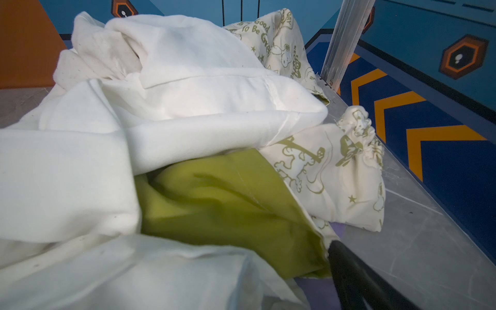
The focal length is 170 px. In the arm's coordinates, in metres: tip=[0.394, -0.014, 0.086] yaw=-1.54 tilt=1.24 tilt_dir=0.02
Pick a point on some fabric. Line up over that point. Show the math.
Fabric: at (326, 162)
Where the gripper would land: (240, 280)
Gap right in the picture: about 0.068 m
Gap up in the picture: about 0.059 m
Picture right, in the arm's axes = (cos(yaw), sin(yaw)) = (cos(-1.54), sin(-1.54)) = (0.031, -1.000)
Picture up, in the arm's axes = (-sin(yaw), cos(yaw)) = (1.000, 0.031)
Move = gap right * picture right + gap up * picture up = 0.068 * (0.031, -1.000) + 0.059 * (1.000, 0.031) = (0.061, -0.066) m
Goal = tip + move = (0.394, -0.014) + (0.061, -0.066) = (0.455, -0.080) m
Distance to move = sqrt(0.061^2 + (-0.066)^2) = 0.090 m
Lined up to begin with (within 0.02 m)? 0.090 >= 0.02, so no
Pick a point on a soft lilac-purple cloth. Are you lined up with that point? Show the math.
Soft lilac-purple cloth: at (319, 289)
Where the gripper would land: (240, 280)
Gap right in the picture: about 0.067 m
Gap up in the picture: about -0.007 m
Picture right, in the arm's axes = (cos(yaw), sin(yaw)) = (cos(-1.54), sin(-1.54)) = (0.031, -1.000)
Picture up, in the arm's axes = (-sin(yaw), cos(yaw)) = (1.000, 0.031)
Move = gap right * picture right + gap up * picture up = 0.067 * (0.031, -1.000) + (-0.007) * (1.000, 0.031) = (-0.005, -0.067) m
Goal = tip + move = (0.394, -0.014) + (-0.005, -0.067) = (0.389, -0.081) m
Distance to move = sqrt((-0.005)^2 + (-0.067)^2) = 0.067 m
Lined up (within 0.02 m)? 0.067 >= 0.02, so no
